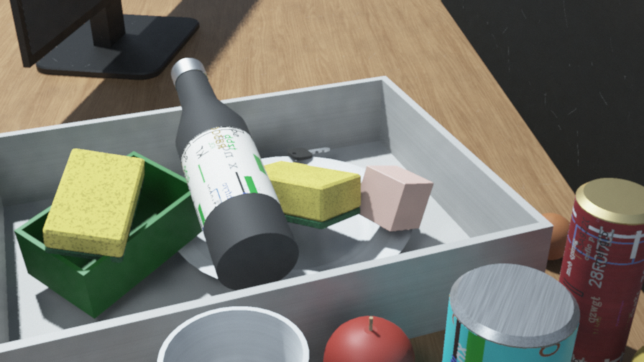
I want to know how far the block at (394, 197) is from the bottle at (230, 187). Give it in cm.
~14.8 cm
whether the monitor at (107, 44) is farther from the viewer than the block at (394, 197)
Return a boolean.
True
Next, the distance between the monitor at (107, 44) and the sponge at (315, 193). Give it in cm.
My estimate is 57.4 cm.
What depth does the camera see the bottle at (230, 187) at, in cm?
About 55.8 cm from the camera.
Hey, which is nearer the camera, the sponge at (315, 193) or point (287, 8)?
Looks like the sponge at (315, 193).
How far off is point (253, 343) from whoever took this picture, in cm?
48.1 cm or so.
point (62, 217) or point (96, 124) nearer to camera
That's point (62, 217).
Along the viewing direction, how far away is point (58, 327), in cm?
Its depth is about 59.0 cm.
